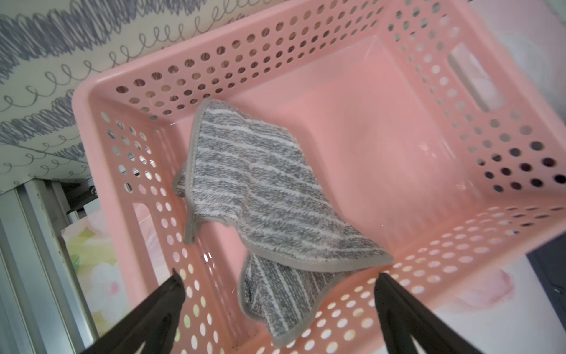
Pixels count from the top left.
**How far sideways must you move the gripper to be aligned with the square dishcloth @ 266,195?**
Left: 1.1 cm

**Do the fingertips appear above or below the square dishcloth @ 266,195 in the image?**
Below

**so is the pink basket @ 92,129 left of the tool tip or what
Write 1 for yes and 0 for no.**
1

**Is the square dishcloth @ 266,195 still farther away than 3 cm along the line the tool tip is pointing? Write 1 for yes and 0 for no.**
1

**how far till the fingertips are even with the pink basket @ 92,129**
8.1 cm

